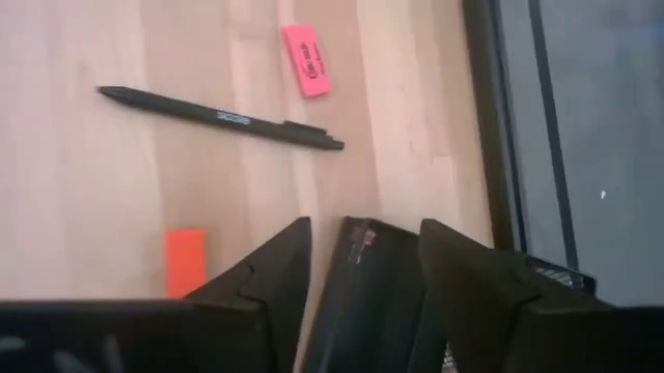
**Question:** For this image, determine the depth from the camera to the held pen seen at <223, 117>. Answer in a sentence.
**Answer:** The depth is 0.200 m.

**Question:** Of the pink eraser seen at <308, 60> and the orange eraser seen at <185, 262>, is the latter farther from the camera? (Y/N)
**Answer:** N

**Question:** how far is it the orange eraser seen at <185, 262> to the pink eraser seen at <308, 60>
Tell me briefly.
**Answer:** Close to 0.147 m.

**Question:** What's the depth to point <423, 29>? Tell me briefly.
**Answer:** Approximately 0.263 m.

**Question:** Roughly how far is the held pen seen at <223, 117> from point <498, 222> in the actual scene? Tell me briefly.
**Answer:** 0.222 m or so.

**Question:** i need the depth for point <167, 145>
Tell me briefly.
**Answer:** Estimated at 0.195 m.

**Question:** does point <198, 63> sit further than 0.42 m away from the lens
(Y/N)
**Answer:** N

